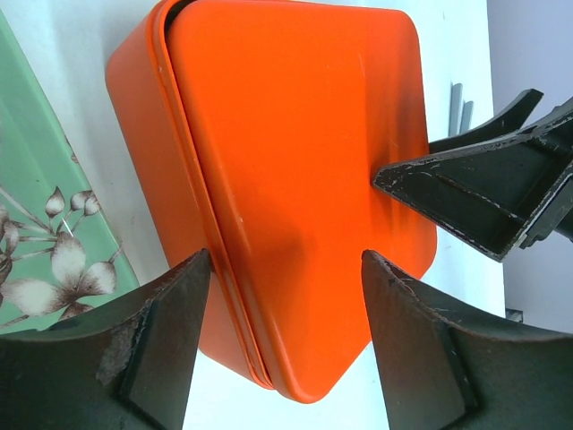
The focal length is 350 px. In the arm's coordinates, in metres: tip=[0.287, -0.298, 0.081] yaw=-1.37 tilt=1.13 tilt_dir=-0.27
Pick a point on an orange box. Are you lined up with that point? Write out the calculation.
Orange box: at (263, 111)
Going straight down, the gripper lands at: (278, 258)
Error right in the image: about -0.010 m
Error up in the image: about 0.062 m
Image right, in the arm's axes = (cos(yaw), sin(yaw)) = (cos(-1.37), sin(-1.37)) = (0.199, -0.980)
Image up, in the arm's axes = (-sin(yaw), cos(yaw)) = (0.980, 0.199)
Move = error right * image right + error up * image up = -0.010 * (0.199, -0.980) + 0.062 * (0.980, 0.199) = (0.059, 0.022) m
New position = tip + move = (0.287, -0.298) + (0.059, 0.022) = (0.346, -0.276) m
Distance to move = sqrt(0.059^2 + 0.022^2) = 0.063 m
Lined up (within 0.02 m)? 0.063 >= 0.02, so no
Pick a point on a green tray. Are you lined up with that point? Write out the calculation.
Green tray: at (64, 266)
Going straight down, the gripper lands at: (278, 258)
Error right in the image: about -0.068 m
Error up in the image: about -0.003 m
Image right, in the arm's axes = (cos(yaw), sin(yaw)) = (cos(-1.37), sin(-1.37)) = (0.199, -0.980)
Image up, in the arm's axes = (-sin(yaw), cos(yaw)) = (0.980, 0.199)
Move = error right * image right + error up * image up = -0.068 * (0.199, -0.980) + (-0.003) * (0.980, 0.199) = (-0.016, 0.066) m
New position = tip + move = (0.287, -0.298) + (-0.016, 0.066) = (0.271, -0.232) m
Distance to move = sqrt((-0.016)^2 + 0.066^2) = 0.068 m
Lined up (within 0.02 m)? 0.068 >= 0.02, so no
